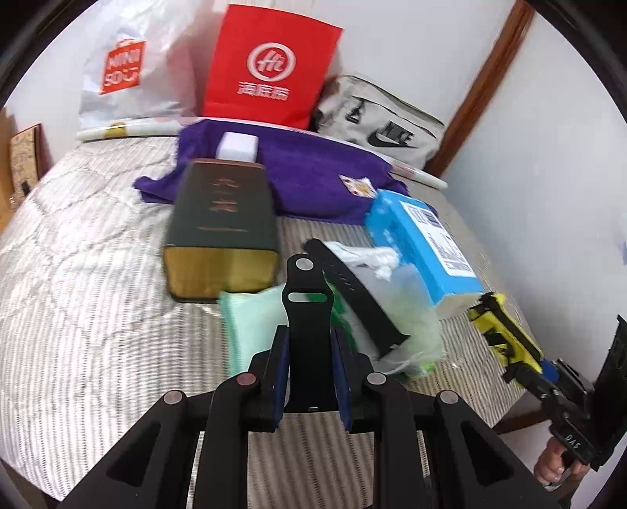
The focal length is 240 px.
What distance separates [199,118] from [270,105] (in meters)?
0.149

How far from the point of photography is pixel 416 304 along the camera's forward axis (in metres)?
0.195

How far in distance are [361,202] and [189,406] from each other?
0.920 ft

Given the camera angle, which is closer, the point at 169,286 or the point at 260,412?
the point at 260,412

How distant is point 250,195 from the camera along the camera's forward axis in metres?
0.177

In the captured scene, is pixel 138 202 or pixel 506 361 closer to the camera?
pixel 506 361

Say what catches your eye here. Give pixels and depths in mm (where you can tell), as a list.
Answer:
- dark green box (223, 219): 151 mm
- clear plastic bag (403, 313)
- blue tissue pack (423, 239): 231 mm
- black watch strap (306, 297): 130 mm
- mint green cloth (247, 324): 164 mm

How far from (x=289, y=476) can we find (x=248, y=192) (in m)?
0.212

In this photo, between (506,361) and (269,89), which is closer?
(506,361)

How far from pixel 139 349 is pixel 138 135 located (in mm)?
392

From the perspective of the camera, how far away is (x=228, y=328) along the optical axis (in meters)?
0.165

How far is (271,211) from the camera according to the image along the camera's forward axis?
17.5 cm

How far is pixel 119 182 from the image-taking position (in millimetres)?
228

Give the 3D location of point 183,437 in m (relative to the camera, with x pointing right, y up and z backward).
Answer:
(-0.039, -0.051, -0.054)

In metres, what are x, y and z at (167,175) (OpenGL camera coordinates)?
(-0.148, 0.102, -0.205)

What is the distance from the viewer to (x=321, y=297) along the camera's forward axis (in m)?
0.130

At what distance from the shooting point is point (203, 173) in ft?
0.587

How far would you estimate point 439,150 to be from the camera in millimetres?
654
